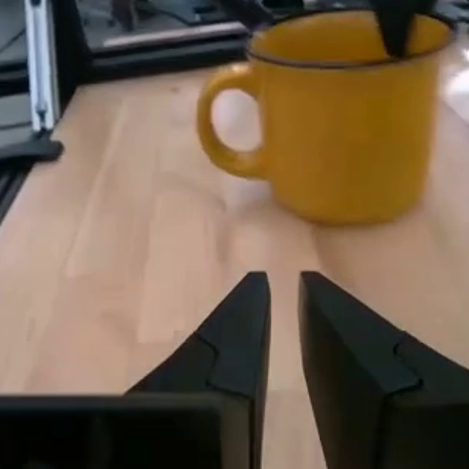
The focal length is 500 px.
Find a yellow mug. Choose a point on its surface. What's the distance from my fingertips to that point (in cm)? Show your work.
Where the fingertips would meet: at (290, 290), depth ~ 10.9 cm
Yellow mug: at (346, 98), depth ~ 23.6 cm
Forward = object depth - fingertip depth = 23.6 - 10.9 = 12.7 cm
Right of the fingertips ~ 3.9 cm
Down from the fingertips ~ -7.0 cm
Distance = sqrt(forward**2 + right**2 + down**2) = sqrt(12.7**2 + 3.9**2 + (-7.0)**2) = 15.0 cm
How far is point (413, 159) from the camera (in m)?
0.262
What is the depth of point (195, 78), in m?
0.506
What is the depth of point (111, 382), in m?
0.208
